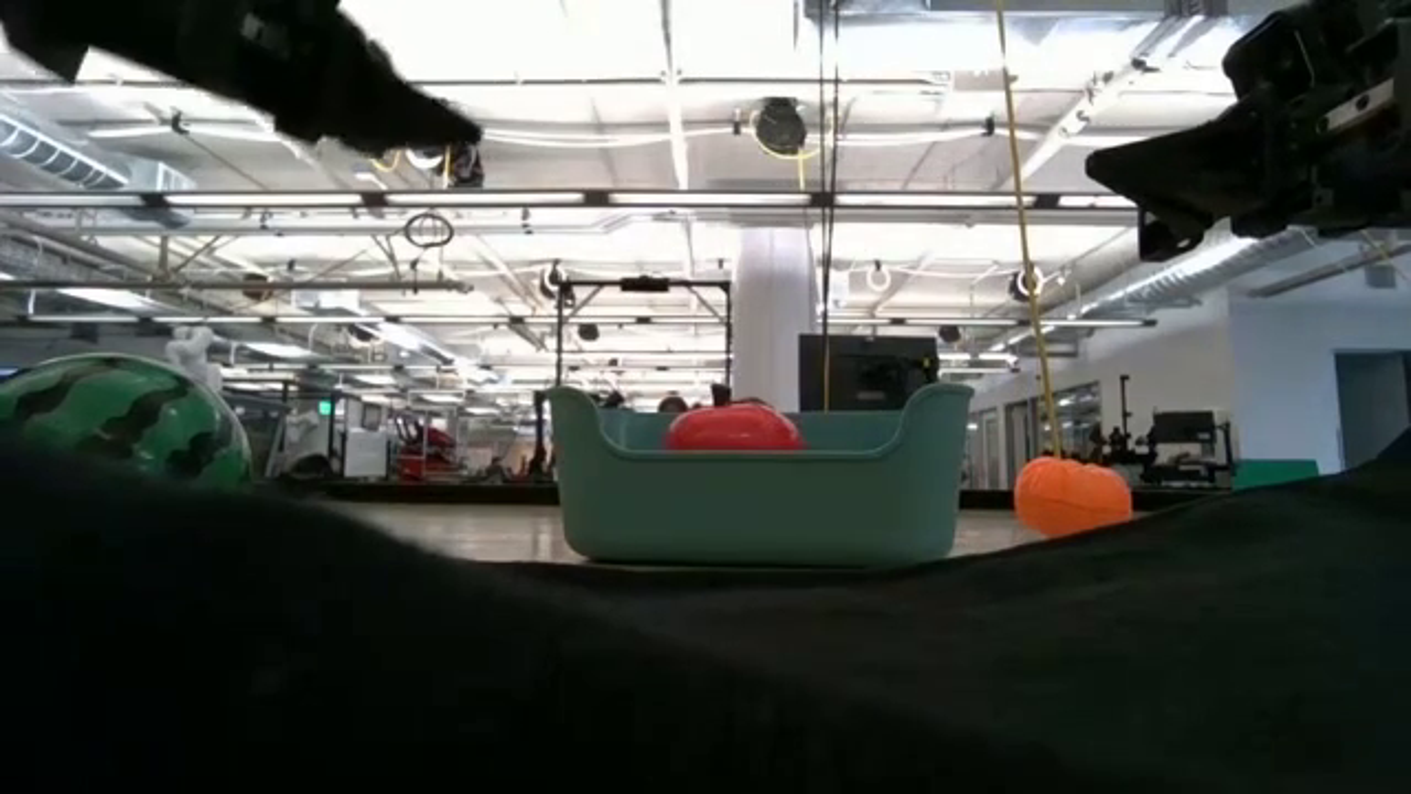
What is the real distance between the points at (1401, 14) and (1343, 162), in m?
0.07
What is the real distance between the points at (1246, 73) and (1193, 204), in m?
0.10
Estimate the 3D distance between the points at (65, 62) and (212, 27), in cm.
15.7
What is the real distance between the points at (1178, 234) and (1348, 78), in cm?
9.7
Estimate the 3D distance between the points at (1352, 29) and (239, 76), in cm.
53.0
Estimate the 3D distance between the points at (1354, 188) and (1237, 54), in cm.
13.0
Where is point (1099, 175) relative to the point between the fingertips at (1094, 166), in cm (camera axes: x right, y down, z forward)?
0.0, 0.6, -0.5
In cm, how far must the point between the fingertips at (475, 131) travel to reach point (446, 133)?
1.5
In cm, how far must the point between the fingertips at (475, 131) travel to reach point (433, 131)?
2.1
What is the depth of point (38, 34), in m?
0.34
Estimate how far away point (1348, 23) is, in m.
0.34
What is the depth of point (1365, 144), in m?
0.32
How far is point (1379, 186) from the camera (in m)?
0.31
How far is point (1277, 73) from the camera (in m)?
0.38
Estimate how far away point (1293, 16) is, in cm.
35.7
